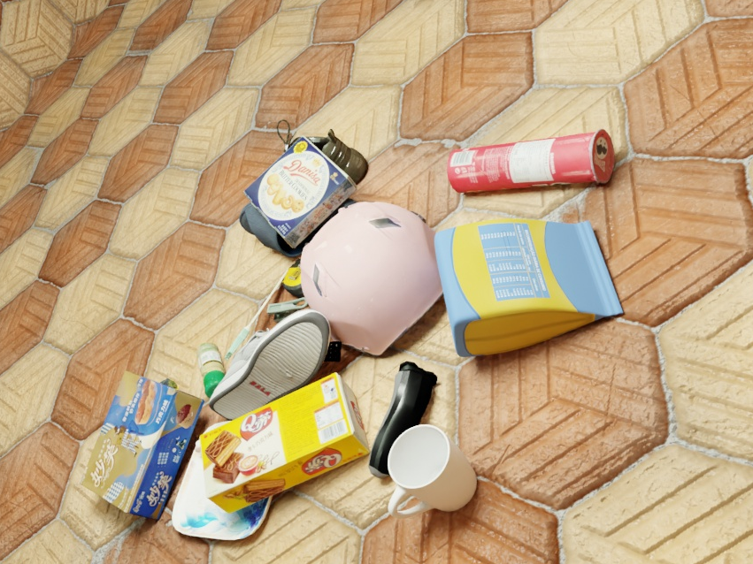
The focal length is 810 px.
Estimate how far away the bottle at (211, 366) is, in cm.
137.0
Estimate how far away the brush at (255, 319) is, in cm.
135.9
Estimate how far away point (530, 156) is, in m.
1.141
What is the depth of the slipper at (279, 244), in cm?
140.3
